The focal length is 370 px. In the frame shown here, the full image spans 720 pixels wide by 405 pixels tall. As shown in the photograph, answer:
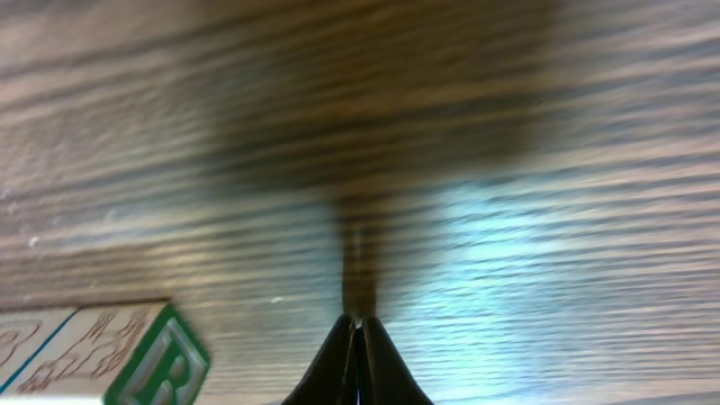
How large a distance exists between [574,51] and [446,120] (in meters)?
0.022

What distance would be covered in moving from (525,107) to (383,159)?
0.088ft

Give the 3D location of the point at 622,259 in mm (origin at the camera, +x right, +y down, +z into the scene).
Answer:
(58, 13, 78)

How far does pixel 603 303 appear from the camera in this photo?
0.086m

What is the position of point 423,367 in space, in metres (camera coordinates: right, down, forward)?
(0.020, 0.049, 0.106)

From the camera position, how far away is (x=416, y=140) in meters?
0.069

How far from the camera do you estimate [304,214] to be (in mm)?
81

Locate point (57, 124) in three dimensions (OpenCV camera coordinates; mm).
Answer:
(-62, -16, 75)

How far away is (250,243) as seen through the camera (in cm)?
8.8

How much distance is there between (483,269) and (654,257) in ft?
0.116

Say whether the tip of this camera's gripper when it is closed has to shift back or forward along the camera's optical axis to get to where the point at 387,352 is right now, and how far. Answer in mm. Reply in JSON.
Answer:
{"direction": "back", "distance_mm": 24}

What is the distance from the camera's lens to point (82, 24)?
64 millimetres

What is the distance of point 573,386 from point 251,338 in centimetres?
9.4

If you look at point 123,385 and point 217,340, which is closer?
point 123,385

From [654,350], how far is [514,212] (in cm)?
5.9

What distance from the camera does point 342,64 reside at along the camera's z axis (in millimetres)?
63

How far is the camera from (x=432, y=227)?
7.9 cm

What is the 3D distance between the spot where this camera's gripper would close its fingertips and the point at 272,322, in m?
0.025

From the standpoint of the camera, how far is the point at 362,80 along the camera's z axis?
0.064 metres

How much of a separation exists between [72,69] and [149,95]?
0.015m

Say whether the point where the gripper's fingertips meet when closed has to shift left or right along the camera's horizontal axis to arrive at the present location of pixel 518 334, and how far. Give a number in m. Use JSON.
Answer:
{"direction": "right", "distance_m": 0.042}

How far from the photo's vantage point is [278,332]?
10.5 cm

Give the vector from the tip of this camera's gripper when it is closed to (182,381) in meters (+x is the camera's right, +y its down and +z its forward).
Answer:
(-0.048, 0.015, 0.005)

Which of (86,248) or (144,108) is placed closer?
(144,108)
